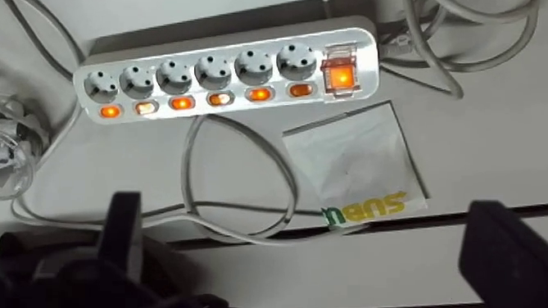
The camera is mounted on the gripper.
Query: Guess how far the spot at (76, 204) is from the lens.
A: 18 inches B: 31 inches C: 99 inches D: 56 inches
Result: B: 31 inches
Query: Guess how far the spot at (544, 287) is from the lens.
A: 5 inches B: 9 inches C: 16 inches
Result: A: 5 inches
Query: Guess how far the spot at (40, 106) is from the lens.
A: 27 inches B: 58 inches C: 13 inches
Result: A: 27 inches
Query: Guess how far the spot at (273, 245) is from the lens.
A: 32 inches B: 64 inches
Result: A: 32 inches
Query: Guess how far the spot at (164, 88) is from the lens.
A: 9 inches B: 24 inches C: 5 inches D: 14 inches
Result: B: 24 inches
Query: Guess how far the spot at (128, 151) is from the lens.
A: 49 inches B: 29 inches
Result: B: 29 inches
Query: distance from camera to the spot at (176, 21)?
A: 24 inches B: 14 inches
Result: A: 24 inches
